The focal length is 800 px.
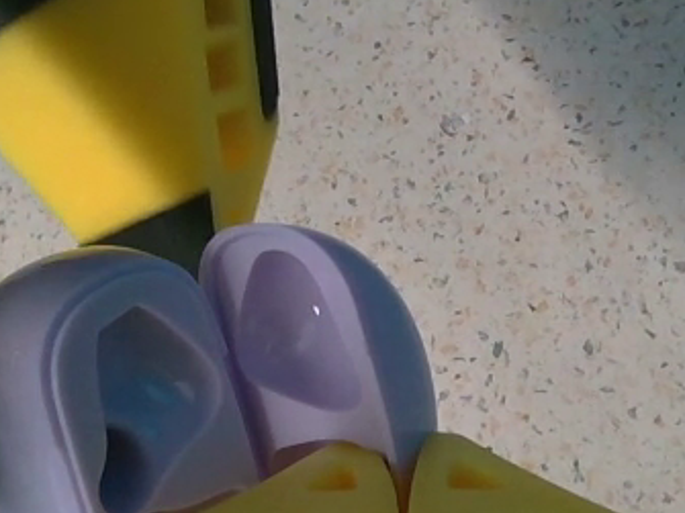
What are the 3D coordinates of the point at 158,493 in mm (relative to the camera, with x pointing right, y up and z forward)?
(-21, -28, 98)

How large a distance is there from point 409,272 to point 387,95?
0.200ft

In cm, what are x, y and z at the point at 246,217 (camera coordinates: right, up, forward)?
(-1.6, 0.7, 13.5)

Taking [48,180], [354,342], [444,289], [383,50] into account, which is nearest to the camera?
[354,342]

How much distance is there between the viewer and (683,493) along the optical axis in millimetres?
216

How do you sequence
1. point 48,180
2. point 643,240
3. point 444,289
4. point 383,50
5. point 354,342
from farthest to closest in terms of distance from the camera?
point 383,50, point 444,289, point 643,240, point 48,180, point 354,342

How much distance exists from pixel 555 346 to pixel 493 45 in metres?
0.10

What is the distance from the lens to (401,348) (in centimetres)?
9.1

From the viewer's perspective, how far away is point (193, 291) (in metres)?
0.10

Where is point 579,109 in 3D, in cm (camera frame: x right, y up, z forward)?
(7.3, 4.6, 24.1)

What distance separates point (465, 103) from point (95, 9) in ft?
0.52

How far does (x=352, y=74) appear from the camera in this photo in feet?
0.89

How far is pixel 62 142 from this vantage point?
13.1 centimetres

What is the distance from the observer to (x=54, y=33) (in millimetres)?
123

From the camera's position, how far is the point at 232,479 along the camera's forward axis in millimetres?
104

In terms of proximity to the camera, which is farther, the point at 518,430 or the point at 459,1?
the point at 459,1

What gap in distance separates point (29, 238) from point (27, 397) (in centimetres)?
24.1

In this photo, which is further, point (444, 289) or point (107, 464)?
point (444, 289)

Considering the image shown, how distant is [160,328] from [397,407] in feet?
0.10

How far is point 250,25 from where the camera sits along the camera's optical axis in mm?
126

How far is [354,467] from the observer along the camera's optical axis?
0.09 metres

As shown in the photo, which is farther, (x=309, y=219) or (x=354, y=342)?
(x=309, y=219)

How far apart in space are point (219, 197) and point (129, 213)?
0.052 feet
